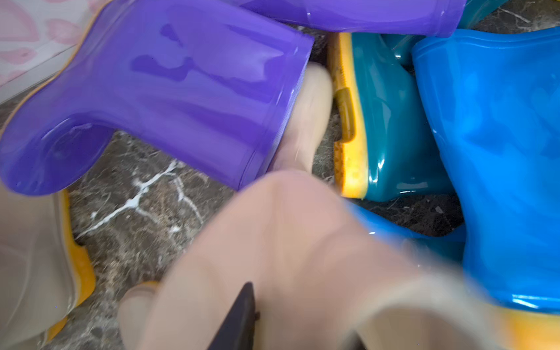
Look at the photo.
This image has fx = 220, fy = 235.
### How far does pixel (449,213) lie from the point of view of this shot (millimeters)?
Approximately 303 mm.

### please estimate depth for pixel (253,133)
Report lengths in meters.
0.207 m or so.

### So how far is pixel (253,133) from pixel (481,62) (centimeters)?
Close to 23.5 cm.

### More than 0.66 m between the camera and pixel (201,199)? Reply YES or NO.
NO.

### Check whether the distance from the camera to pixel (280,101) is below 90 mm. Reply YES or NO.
NO.

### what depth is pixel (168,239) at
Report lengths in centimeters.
Roughly 31.6 cm.

